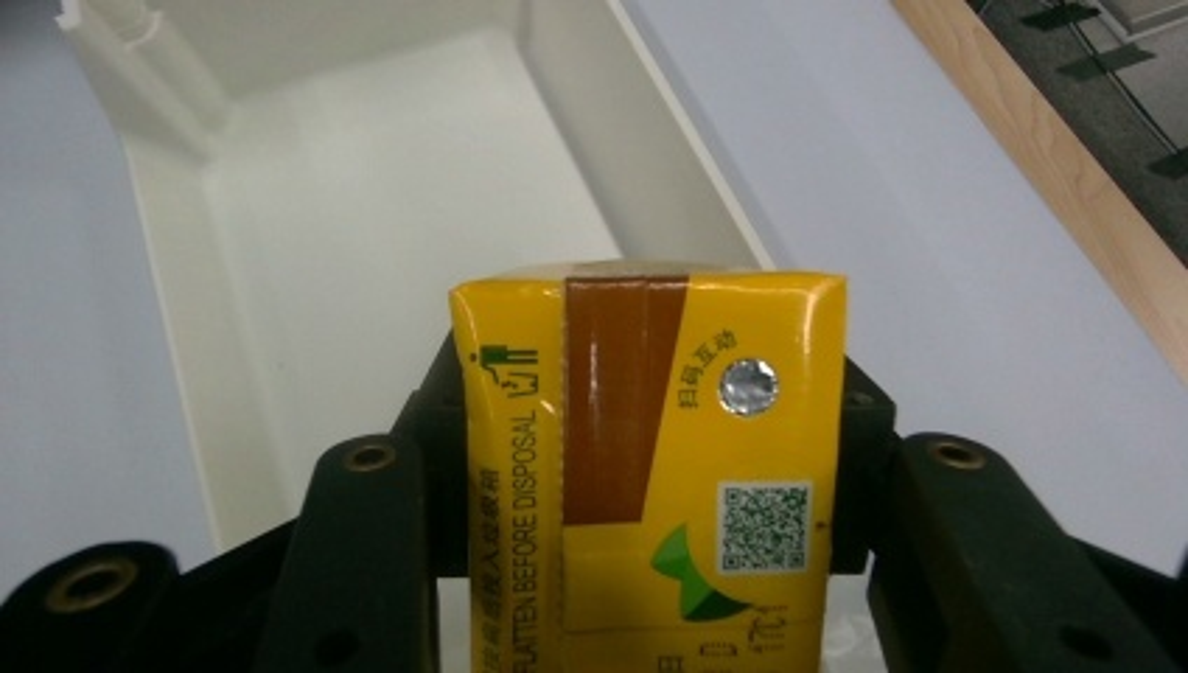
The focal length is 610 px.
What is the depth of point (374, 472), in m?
0.07
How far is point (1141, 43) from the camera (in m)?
1.24
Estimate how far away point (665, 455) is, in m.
0.07
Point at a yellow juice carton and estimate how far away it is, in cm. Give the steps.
Pixel: (654, 374)
Endpoints: (472, 469), (833, 469)
Apparent span = 833 - 472 = 361 px
Real span ≈ 4.3 cm
Distance from the camera = focal length * real span / apparent span = 610 * 4.3 / 361 = 7.3 cm
